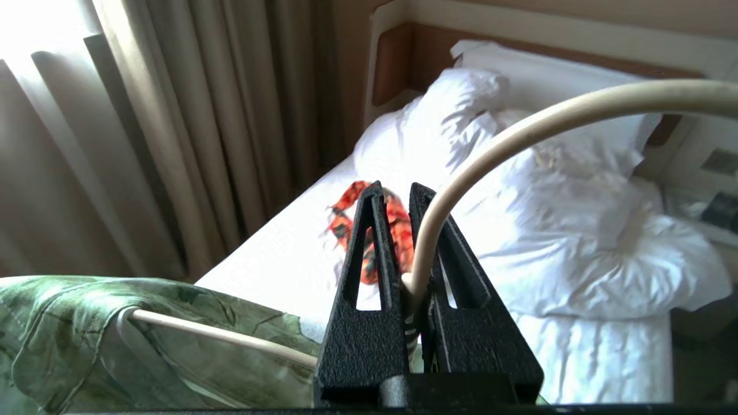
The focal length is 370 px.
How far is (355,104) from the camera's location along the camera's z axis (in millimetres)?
2098

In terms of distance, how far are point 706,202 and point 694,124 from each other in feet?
1.058

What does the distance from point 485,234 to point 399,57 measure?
3.121 ft

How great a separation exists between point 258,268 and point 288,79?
1171mm

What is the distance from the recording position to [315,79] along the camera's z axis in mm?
2035

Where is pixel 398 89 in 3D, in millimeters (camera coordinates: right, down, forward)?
(128, -543, 1673)

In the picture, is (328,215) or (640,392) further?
(328,215)

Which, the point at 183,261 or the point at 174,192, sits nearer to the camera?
the point at 174,192

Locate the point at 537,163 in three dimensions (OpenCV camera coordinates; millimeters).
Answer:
(441, -121, 972)

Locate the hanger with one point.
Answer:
(519, 124)

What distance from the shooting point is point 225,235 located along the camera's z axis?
6.040 ft

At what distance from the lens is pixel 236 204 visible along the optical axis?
1878mm

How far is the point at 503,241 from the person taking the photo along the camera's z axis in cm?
96.0

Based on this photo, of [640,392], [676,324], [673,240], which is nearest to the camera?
[640,392]

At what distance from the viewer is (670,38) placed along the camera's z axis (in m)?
1.186

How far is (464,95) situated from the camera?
108.7 cm

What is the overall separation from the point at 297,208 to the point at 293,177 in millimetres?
923

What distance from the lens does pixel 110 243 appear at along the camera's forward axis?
1660mm
